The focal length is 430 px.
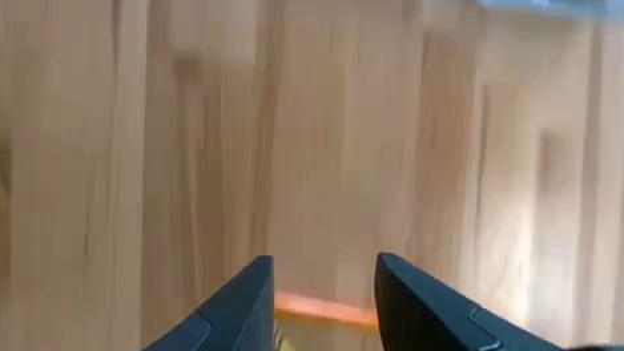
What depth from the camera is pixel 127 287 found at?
0.531ft

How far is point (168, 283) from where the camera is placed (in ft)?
0.556

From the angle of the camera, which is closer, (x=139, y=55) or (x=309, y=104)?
(x=139, y=55)

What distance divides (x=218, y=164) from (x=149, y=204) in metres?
0.032

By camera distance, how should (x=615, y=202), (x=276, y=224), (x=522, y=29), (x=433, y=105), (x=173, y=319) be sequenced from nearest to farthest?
(x=173, y=319)
(x=276, y=224)
(x=433, y=105)
(x=522, y=29)
(x=615, y=202)

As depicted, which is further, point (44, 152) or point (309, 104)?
point (309, 104)

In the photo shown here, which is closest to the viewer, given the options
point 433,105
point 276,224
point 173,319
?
point 173,319

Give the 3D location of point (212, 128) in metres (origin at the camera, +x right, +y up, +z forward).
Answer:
(-0.042, 0.019, 0.178)

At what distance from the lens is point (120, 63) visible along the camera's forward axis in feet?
0.530

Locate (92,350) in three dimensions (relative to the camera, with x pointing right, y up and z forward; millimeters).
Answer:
(-84, -67, 156)

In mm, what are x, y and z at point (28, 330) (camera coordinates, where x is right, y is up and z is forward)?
(-103, -56, 146)

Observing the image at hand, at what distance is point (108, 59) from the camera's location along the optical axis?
0.160m

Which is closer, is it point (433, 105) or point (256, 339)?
point (256, 339)

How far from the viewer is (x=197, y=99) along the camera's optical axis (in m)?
0.175

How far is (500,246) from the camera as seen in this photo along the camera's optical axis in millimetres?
257

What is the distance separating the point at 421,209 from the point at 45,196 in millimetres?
173

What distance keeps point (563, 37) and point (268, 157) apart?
0.682 feet

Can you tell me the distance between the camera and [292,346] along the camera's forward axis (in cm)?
19.6

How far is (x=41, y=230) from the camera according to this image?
14.9 centimetres

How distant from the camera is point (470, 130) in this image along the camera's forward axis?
0.804 ft

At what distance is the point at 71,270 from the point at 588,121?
308mm

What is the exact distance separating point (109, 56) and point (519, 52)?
0.221 meters
